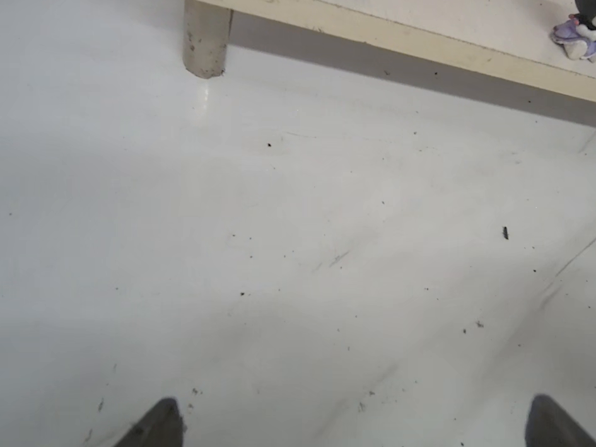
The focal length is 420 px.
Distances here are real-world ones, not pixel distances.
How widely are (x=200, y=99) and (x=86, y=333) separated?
121 mm

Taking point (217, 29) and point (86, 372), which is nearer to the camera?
point (86, 372)

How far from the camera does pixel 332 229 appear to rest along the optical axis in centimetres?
21.3

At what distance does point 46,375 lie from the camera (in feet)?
0.522

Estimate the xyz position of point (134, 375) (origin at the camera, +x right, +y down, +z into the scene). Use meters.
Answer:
(-0.056, 0.049, 0.164)

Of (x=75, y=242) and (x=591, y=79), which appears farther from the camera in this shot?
(x=591, y=79)

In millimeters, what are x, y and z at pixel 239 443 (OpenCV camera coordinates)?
(-19, 71, 161)

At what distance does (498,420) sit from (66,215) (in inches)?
7.86

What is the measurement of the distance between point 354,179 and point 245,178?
5.9 cm

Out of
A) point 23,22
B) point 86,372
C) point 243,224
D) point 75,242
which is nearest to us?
point 86,372

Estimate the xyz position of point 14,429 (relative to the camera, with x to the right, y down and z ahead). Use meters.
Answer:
(-0.085, 0.058, 0.150)

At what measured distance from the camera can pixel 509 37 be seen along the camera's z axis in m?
0.227

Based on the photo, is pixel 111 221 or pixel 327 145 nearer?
pixel 111 221

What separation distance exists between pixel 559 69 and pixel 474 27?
58mm

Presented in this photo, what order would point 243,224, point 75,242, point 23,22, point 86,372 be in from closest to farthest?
point 86,372, point 75,242, point 243,224, point 23,22

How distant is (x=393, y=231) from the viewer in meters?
0.222

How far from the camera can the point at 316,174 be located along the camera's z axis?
0.227 metres

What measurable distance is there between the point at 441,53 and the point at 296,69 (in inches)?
3.63

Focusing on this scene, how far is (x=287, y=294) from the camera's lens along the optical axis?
0.192m

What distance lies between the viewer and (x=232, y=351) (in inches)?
6.90

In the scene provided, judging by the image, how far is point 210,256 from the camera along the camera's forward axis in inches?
7.57

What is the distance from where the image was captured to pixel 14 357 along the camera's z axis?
15.9cm

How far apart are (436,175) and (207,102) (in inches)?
5.44
